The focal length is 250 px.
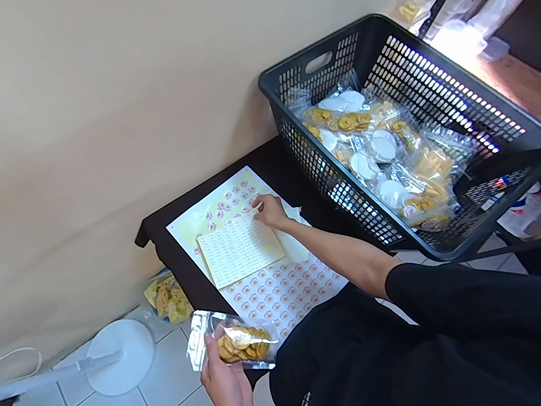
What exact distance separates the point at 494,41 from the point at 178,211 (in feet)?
4.36

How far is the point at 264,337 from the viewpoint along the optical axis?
1.638ft

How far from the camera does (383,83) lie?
77.7cm

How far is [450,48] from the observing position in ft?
3.04

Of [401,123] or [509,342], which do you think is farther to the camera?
[401,123]

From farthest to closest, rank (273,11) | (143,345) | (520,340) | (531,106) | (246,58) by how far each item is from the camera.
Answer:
1. (143,345)
2. (531,106)
3. (246,58)
4. (273,11)
5. (520,340)

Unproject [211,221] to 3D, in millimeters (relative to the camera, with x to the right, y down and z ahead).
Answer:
(-181, 56, 773)

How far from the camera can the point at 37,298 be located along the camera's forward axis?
0.80m

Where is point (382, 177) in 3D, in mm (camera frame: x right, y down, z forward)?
(295, -68, 662)

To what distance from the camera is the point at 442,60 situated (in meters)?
0.62

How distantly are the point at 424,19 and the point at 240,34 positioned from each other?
1.917ft

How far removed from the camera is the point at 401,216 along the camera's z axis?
58.1 cm

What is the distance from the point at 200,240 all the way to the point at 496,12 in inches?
48.72

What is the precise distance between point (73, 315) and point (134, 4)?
1062 mm

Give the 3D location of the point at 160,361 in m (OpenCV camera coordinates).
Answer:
(-0.560, 0.809, 1.276)

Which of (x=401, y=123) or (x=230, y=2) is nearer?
(x=230, y=2)

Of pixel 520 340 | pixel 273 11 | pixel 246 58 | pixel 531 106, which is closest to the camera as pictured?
pixel 520 340

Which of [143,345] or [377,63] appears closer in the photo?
[377,63]

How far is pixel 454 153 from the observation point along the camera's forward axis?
69.1cm

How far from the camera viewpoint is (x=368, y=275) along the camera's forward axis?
0.44 m

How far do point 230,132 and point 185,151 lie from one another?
15.9 centimetres

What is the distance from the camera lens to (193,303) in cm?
70.3

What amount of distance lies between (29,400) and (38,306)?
83.7 cm
